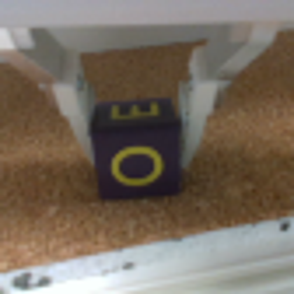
Can the hand, opened 80 millimeters, get around the purple block? Answer yes or no.
Yes
Depth estimate for the purple block, please. (Unit: millimeters)
Depth: 156 millimeters.
